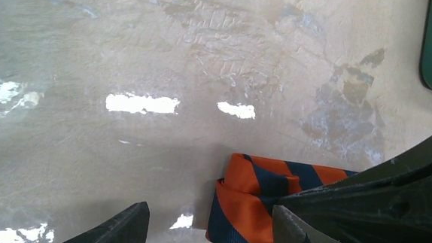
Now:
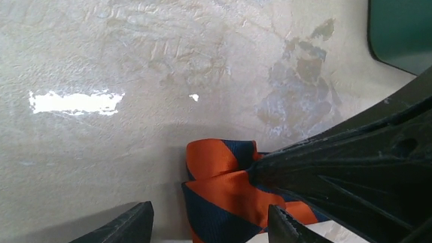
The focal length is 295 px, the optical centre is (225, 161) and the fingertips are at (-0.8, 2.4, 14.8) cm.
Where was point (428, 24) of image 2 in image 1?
out of view
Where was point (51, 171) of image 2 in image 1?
[139, 150]
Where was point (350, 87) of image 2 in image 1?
[395, 111]
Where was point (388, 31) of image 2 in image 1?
out of view
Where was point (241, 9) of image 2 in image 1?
[298, 38]
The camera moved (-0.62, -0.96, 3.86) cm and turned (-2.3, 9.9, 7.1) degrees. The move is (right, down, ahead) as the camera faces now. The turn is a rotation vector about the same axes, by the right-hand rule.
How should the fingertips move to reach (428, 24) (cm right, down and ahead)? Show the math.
In image 1: out of view, so can't triangulate
Depth by eye ≈ 22.7 cm
Right of the camera ≈ 15.9 cm
Down from the camera ≈ -10.8 cm
From the fingertips = (right, down, depth) − fingertips = (15.9, -10.8, 22.7) − (-0.8, 2.4, 14.8) = (16.7, -13.2, 7.9) cm
If I closed now, would that point be between the fingertips? no
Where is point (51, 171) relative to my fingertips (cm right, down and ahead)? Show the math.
In image 1: (139, 150)
Lens distortion: small
With the camera's turn undone = (139, 150) rotated by (2.3, -9.9, -7.1) degrees = (79, 152)
Disparity in x = 79 − 51 = 28 px
Pixels from centre = 79 − 225 = -146 px
Depth = (focal length × move right − pixels from centre × move ahead) / disparity = (295 × (-0.62) − (-146) × 3.86) / 28 = (-182.9 − (-563.56)) / 28 = 380.66 / 28 = 13.6 cm
Right of the camera = (x − centre x) × depth / focal length = (51 − 225) × 13.6 / 295 = -8.0 cm
Down from the camera = (y − centre y) × depth / focal length = (171 − 161) × 13.6 / 295 = 0.5 cm
From the fingertips = (right, down, depth) − fingertips = (-8.0, 0.5, 13.6) − (-0.8, 2.4, 14.8) = (-7.2, -1.9, -1.2) cm
If I closed now, would that point be between the fingertips? no
